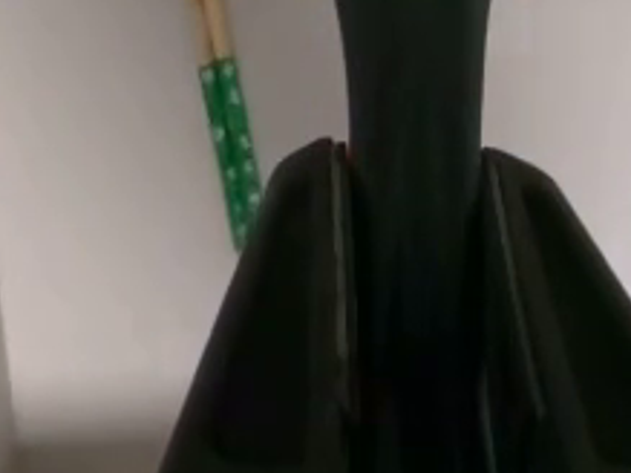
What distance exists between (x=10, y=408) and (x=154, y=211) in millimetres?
102

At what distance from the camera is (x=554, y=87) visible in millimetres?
368

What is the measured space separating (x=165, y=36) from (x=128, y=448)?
0.569ft

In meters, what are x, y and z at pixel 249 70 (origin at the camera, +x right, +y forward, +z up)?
(-0.027, 0.378, 0.067)

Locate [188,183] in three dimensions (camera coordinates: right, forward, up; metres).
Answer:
(-0.052, 0.387, 0.022)

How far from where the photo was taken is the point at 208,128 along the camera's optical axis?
38.0 cm

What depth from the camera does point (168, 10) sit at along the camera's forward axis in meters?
0.38

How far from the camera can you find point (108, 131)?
38.4 cm

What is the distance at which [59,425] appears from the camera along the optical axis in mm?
402

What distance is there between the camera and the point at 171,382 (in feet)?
1.31

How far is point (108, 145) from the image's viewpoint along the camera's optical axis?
38.5 cm

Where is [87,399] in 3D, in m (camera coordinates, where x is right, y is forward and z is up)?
(-0.096, 0.401, -0.068)

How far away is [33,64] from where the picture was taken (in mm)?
379

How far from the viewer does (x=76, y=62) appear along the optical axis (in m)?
0.38
